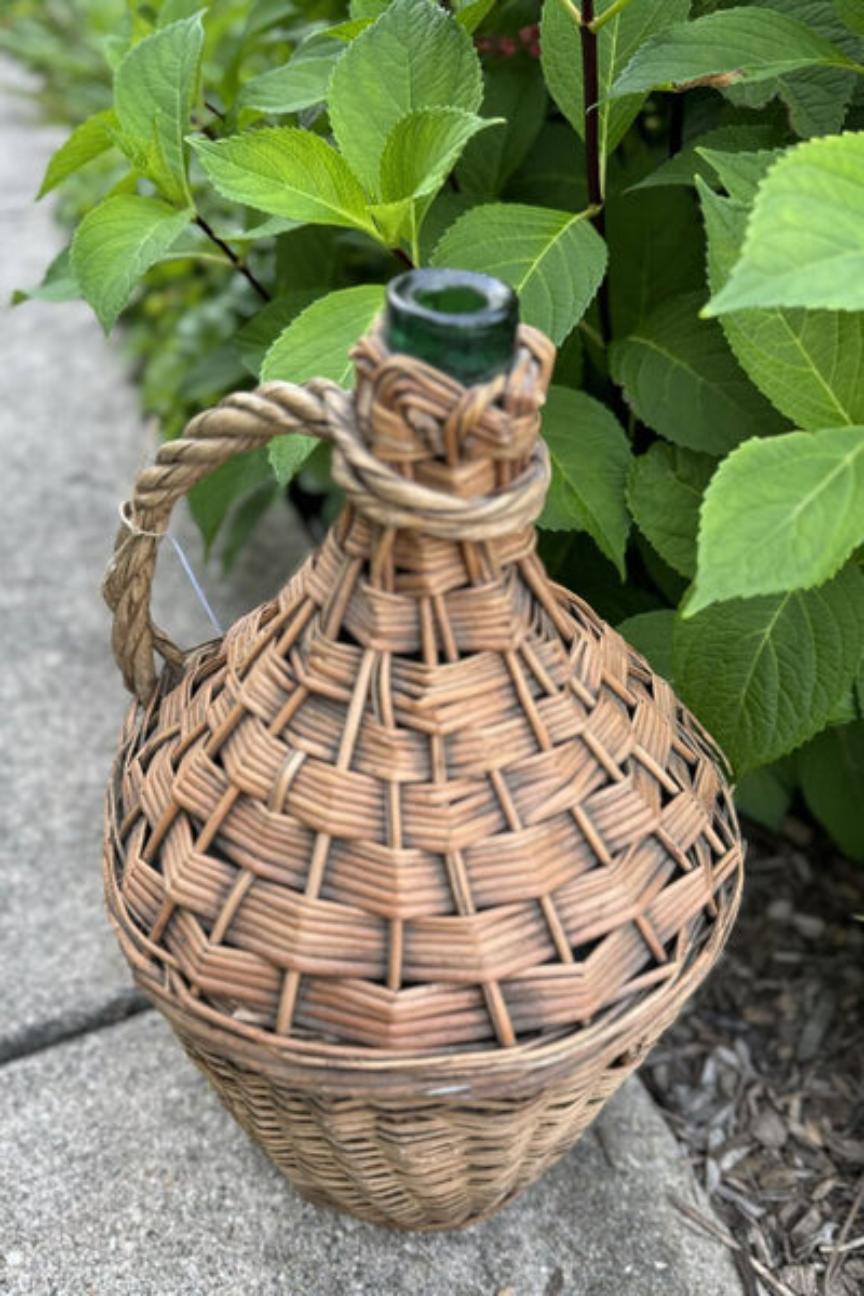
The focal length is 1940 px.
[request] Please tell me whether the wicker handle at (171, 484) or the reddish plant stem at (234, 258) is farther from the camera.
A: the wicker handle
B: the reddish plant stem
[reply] B
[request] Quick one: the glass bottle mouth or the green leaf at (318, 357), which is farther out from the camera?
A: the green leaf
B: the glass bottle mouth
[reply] A
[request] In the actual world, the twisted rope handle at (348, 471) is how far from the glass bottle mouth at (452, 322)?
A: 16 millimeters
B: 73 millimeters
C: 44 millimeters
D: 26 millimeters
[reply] B
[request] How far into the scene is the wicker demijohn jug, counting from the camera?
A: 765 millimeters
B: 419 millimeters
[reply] A
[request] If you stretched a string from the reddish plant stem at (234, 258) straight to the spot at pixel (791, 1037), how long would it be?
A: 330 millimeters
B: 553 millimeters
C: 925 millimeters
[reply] B
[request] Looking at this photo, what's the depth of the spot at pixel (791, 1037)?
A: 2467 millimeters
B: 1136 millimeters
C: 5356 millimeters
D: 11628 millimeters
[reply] B
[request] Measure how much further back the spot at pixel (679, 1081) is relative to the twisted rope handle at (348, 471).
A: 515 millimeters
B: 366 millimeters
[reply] B
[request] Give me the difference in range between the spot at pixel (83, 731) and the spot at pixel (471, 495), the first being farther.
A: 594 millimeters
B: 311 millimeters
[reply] A
